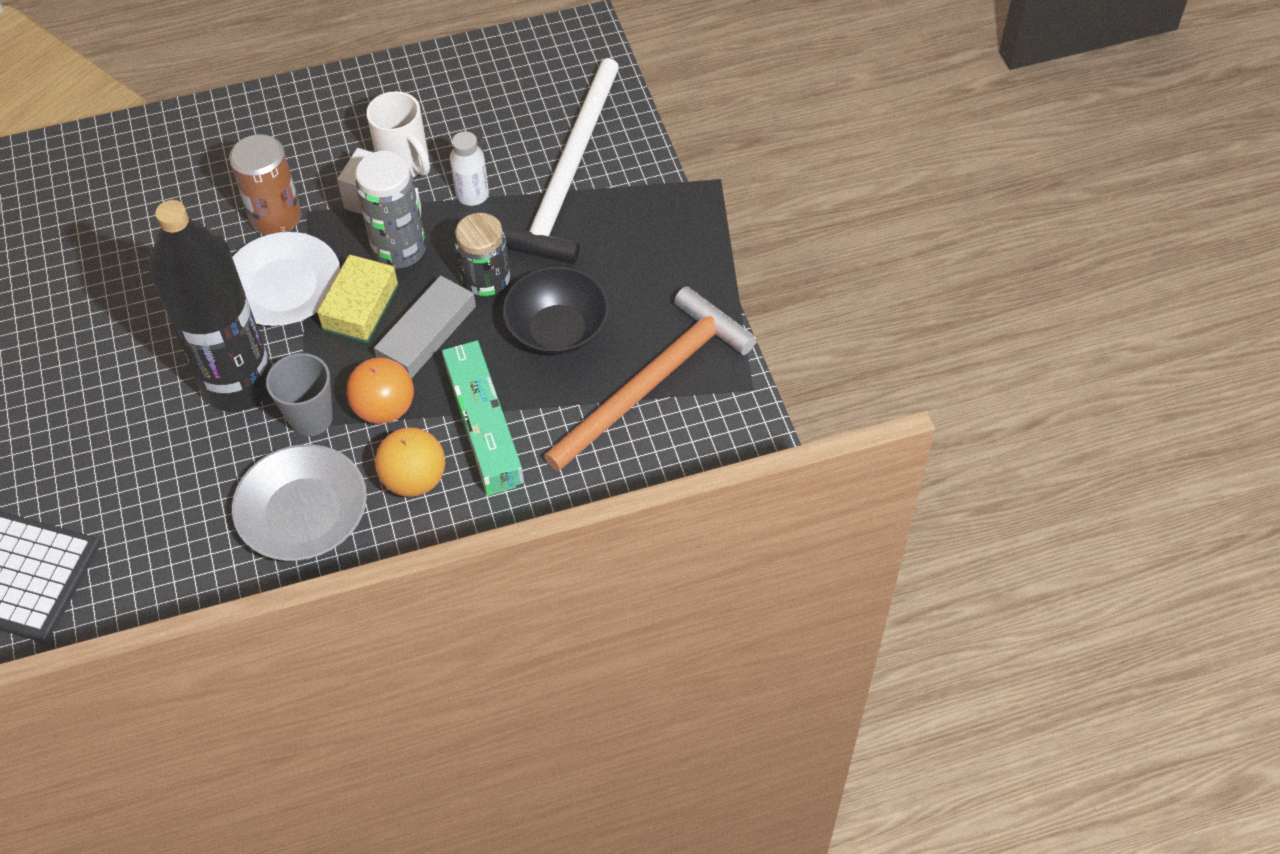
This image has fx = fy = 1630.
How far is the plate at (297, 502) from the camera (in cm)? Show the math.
Actual size ~ 14.9 cm
Opposite edges: (233, 502), (365, 502)
Size in the image = 365 - 233 = 132 px
Distance = focal length * actual size / size in the image = 1630 * 14.9 / 132 = 184.0 cm
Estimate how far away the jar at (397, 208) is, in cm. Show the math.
Actual size ~ 6.7 cm
Opposite edges: (363, 215), (417, 204)
Size in the image = sqrt((417 - 363)**2 + (215 - 204)**2) = 55 px
Distance = focal length * actual size / size in the image = 1630 * 6.7 / 55 = 198.6 cm
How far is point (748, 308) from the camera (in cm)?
307.2
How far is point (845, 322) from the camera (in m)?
3.050
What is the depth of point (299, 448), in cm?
186.8
